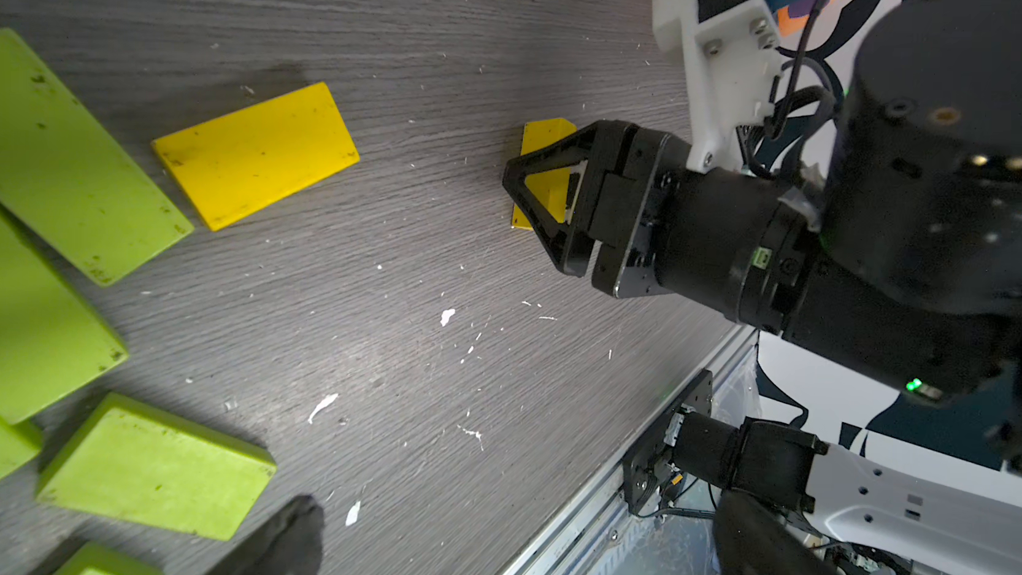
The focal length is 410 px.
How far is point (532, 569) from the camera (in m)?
0.33
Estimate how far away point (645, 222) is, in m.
0.17
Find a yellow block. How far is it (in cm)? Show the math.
Position in the image: (269, 150)
Endpoints: (182, 187), (339, 114)
Size in pixels = sqrt((339 - 182)^2 + (187 - 114)^2) = 173 px
True size ≈ 5.9 cm
Depth = focal length * true size / size in pixels = 410 * 5.9 / 173 = 14.0 cm
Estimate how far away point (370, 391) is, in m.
0.21
